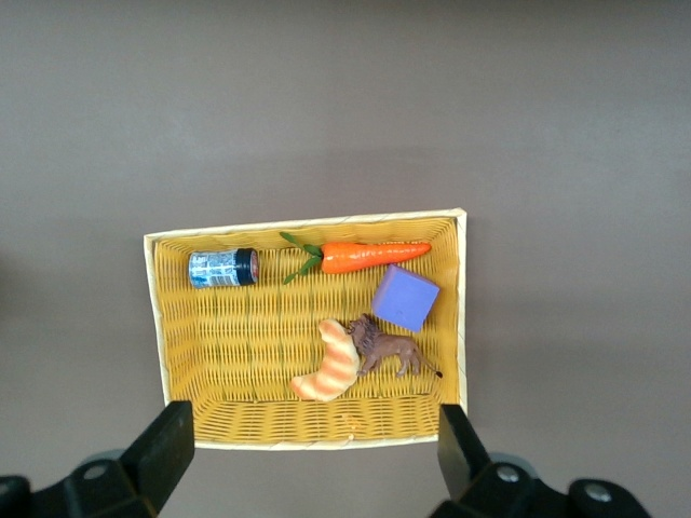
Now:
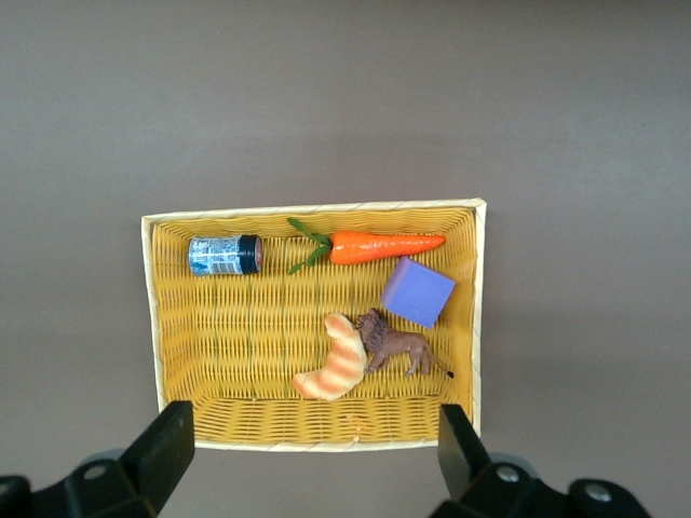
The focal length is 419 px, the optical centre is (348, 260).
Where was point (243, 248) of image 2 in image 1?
[239, 261]
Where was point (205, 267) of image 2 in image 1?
[205, 280]
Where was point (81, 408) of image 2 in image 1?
[94, 413]
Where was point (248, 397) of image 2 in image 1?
[250, 400]
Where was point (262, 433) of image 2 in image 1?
[264, 433]
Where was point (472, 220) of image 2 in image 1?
[454, 229]
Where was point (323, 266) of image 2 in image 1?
[316, 275]
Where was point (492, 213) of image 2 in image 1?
[475, 220]
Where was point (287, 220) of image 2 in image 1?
[279, 234]
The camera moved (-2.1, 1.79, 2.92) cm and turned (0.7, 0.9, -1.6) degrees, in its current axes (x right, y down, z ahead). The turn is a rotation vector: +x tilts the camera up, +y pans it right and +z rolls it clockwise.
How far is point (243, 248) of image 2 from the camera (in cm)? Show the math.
Same point in image 1: (239, 261)
Lens distortion: small
Corrected for the turn = (239, 261) rotated by (-0.7, -0.9, 1.6) degrees = (232, 263)
Shift in y = 263 - 248 = 15 px
Pixels from centre = 263 - 260 = 3 px
Depth = (focal length × move down - pixels from centre × move ahead) / shift = (419 × 1.79 - 3 × 2.92) / 15 = (750.01 - 8.76) / 15 = 741.25 / 15 = 49.4 cm
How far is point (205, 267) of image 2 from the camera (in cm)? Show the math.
Same point in image 1: (205, 280)
Lens distortion: small
Corrected for the turn = (205, 280) rotated by (-0.7, -0.9, 1.6) degrees = (197, 281)
Shift in y = 281 - 267 = 14 px
Pixels from centre = 281 - 260 = 21 px
Depth = (focal length × move down - pixels from centre × move ahead) / shift = (419 × 1.79 - 21 × 2.92) / 14 = (750.01 - 61.32) / 14 = 688.69 / 14 = 49.2 cm
